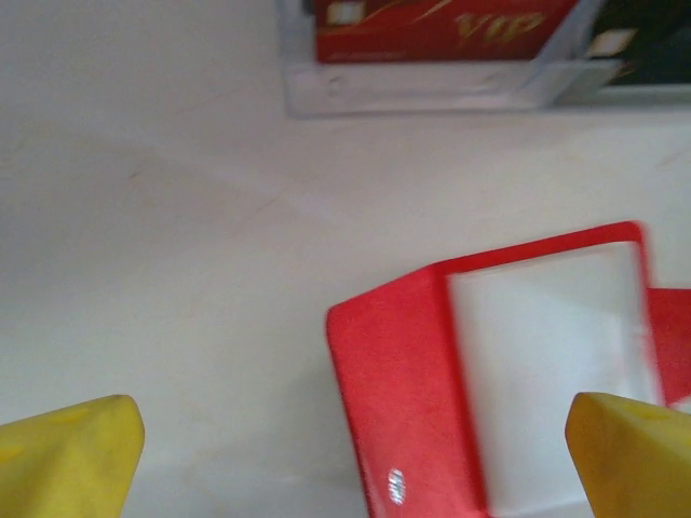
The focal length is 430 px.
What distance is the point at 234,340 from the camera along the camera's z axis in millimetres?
164

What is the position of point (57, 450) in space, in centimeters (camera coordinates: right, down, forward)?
(-4.8, 3.2, 7.0)

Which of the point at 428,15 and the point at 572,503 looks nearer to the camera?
the point at 428,15

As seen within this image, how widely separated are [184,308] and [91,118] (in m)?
0.080

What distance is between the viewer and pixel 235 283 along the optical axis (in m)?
0.164

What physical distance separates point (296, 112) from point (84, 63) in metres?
0.082

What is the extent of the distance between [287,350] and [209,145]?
84 mm

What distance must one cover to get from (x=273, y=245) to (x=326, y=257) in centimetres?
2.1

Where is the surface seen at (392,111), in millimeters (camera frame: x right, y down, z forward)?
(18, -57, 165)

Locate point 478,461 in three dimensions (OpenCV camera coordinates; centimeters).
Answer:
(5.3, 8.2, 17.0)

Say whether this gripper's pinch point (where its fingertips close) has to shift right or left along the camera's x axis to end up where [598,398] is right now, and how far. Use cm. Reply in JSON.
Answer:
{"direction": "right", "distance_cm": 4.9}

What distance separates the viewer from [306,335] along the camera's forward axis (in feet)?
0.544

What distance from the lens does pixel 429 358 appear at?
16.7cm

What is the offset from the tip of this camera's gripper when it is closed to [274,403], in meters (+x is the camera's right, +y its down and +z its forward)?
(-0.029, 0.022, 0.072)

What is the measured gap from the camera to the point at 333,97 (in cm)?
16.4

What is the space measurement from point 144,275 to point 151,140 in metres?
0.052

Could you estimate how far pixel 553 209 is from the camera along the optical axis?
17.0cm

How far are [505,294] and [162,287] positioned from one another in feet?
0.441

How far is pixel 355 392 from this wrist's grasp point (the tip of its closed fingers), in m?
0.075

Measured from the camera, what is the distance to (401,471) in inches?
6.60

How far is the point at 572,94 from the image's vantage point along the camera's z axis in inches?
6.44

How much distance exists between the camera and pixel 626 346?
173 millimetres

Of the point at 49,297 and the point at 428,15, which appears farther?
the point at 49,297

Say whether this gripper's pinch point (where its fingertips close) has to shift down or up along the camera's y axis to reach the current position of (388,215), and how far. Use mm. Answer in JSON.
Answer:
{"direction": "up", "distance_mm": 52}

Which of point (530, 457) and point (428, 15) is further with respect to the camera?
point (530, 457)
